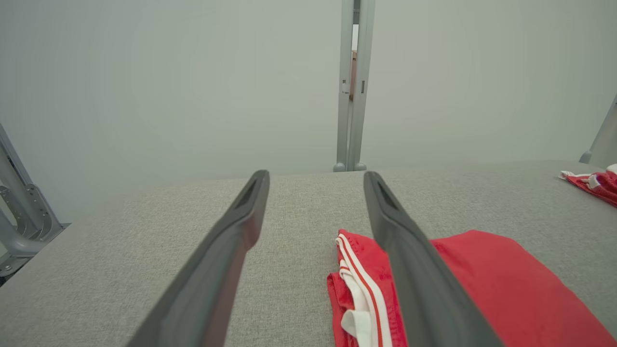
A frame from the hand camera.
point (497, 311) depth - 17.8 cm
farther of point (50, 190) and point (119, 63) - Point (50, 190)
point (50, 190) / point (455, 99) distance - 132.6 cm
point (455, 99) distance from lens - 71.4 cm
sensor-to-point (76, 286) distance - 24.3 cm
